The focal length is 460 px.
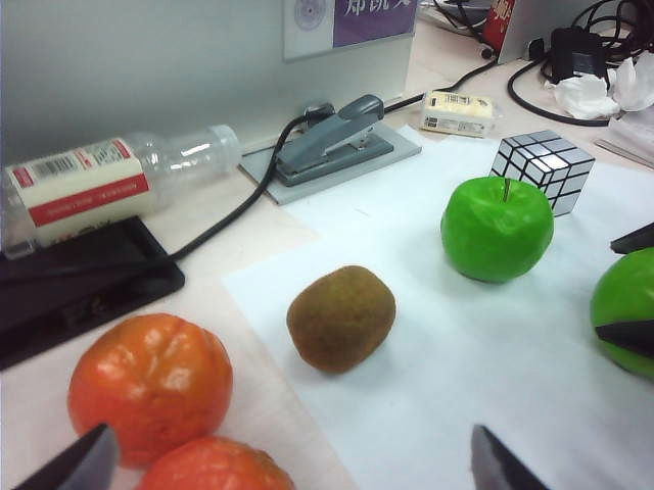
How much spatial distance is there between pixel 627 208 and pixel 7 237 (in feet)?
1.72

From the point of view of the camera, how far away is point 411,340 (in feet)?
1.05

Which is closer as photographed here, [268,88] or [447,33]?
[268,88]

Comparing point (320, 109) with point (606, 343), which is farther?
point (320, 109)

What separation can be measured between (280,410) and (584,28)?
79.6cm

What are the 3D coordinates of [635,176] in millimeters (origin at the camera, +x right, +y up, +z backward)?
(315, 74, -491)

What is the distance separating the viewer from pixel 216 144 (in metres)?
0.41

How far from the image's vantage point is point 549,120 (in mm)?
577

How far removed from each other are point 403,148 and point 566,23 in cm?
46.6

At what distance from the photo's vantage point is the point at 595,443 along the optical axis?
0.893ft

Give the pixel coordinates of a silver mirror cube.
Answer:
[542,169]

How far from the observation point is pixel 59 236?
0.34 metres

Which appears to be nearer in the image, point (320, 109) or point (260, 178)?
point (260, 178)

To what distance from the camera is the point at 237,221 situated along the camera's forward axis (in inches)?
15.86

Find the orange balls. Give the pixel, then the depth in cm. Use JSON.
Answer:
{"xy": [150, 384], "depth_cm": 21.1}

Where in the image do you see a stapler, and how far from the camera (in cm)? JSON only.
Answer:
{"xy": [331, 142], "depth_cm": 44.4}

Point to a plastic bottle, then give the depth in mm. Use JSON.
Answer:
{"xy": [113, 183], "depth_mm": 351}

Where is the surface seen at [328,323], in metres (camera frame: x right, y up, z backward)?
(-0.004, -0.045, -0.269)

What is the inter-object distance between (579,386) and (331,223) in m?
0.22

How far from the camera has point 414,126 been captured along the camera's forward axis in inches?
21.48

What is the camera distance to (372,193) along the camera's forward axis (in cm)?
44.3
